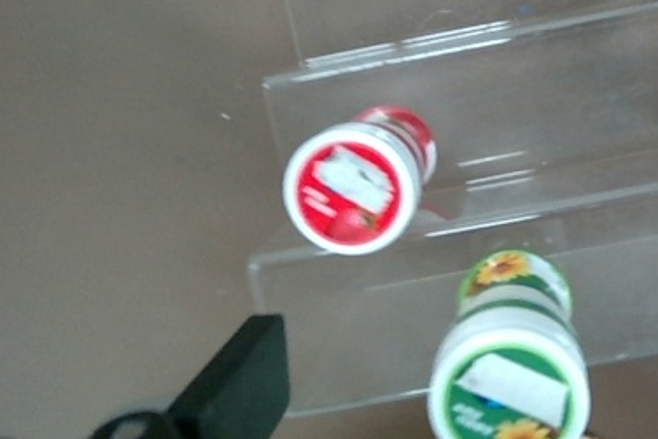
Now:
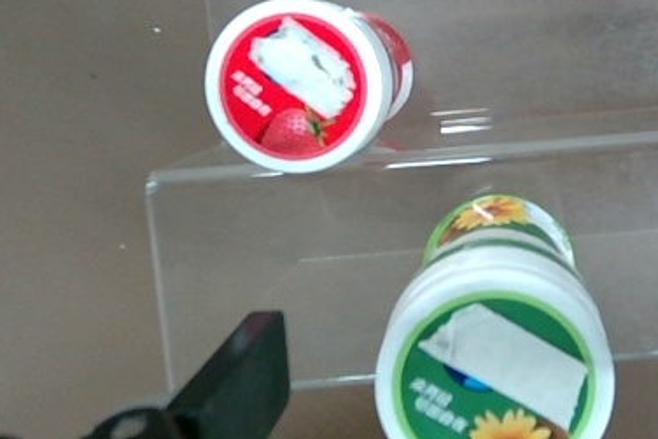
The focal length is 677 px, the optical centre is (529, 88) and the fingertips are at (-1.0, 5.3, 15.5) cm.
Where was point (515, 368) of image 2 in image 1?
[520, 392]
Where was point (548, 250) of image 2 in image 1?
[541, 303]
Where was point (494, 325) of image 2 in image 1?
[503, 365]
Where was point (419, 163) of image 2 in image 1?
[447, 231]
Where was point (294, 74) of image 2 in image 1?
[348, 185]
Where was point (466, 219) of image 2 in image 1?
[484, 275]
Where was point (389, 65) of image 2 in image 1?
[415, 163]
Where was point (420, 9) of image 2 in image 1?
[436, 96]
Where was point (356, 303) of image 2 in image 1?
[412, 336]
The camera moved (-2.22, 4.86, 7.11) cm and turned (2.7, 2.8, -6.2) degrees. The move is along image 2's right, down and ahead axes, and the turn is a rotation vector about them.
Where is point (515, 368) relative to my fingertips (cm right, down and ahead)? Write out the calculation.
Same point in image 1: (520, 392)
Lens distortion: small
Corrected for the turn = (520, 392) rotated by (-2.7, -2.8, 6.2) degrees = (451, 427)
Disparity in x = 451 − 515 = -64 px
Pixels from centre = 451 − 529 = -78 px
Depth = (focal length × move right − pixels from centre × move ahead) / disparity = (677 × (-2.22) − (-78) × 7.11) / (-64) = (-1502.94 − (-554.58)) / (-64) = -948.36 / (-64) = 14.8 cm
Right of the camera = (x − centre x) × depth / focal length = (515 − 529) × 14.8 / 677 = -0.3 cm
Down from the camera = (y − centre y) × depth / focal length = (368 − 88) × 14.8 / 677 = 6.1 cm
From the fingertips = (right, down, depth) − fingertips = (-0.3, 6.1, 14.8) − (-1.0, 5.3, 15.5) = (0.7, 0.8, -0.7) cm
Would the fingertips close on that exact spot? yes
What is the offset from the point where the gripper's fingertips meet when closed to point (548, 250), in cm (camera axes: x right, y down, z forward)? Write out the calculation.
Same point in image 1: (541, 303)
Lens distortion: small
Corrected for the turn = (541, 303) rotated by (-2.7, -2.8, 6.2) degrees = (482, 337)
Disparity in y = 337 − 250 = 87 px
Pixels from centre = 337 − 88 = 249 px
Depth = (focal length × move down − pixels from centre × move ahead) / disparity = (677 × 4.86 − 249 × 7.11) / 87 = (3290.22 − 1770.39) / 87 = 1519.83 / 87 = 17.5 cm
Right of the camera = (x − centre x) × depth / focal length = (548 − 529) × 17.5 / 677 = 0.5 cm
Down from the camera = (y − centre y) × depth / focal length = (250 − 88) × 17.5 / 677 = 4.2 cm
From the fingertips = (right, down, depth) − fingertips = (0.5, 4.2, 17.5) − (-1.0, 5.3, 15.5) = (1.5, -1.1, 2.0) cm
Would the fingertips close on that exact spot? no
